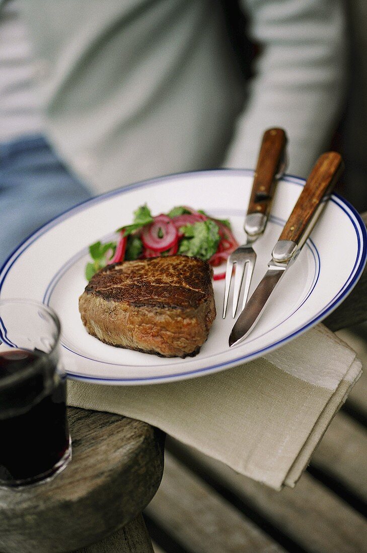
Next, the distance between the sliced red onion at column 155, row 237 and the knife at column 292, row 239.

roughly 11.8 centimeters

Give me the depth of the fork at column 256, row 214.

roughly 60.7 centimeters

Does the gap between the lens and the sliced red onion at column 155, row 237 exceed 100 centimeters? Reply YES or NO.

NO

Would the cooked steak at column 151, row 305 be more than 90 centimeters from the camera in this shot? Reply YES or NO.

NO

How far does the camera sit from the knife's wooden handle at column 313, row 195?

roughly 58.4 centimeters

